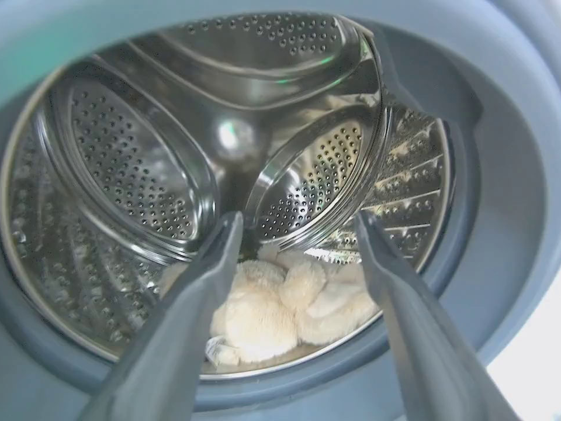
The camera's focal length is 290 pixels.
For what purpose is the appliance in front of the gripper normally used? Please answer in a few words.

Washing laundry

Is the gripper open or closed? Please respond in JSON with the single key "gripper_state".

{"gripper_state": "open"}

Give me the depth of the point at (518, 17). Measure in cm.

7.3cm.

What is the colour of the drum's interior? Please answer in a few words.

Metallic silver

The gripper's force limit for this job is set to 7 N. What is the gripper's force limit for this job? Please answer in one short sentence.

The gripper's force limit for this job is 7 N.

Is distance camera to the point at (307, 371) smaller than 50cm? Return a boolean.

True

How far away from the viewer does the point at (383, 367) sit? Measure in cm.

24.8cm.

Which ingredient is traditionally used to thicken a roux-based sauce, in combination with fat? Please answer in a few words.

Wheat flour

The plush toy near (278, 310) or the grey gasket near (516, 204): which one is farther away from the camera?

The plush toy.

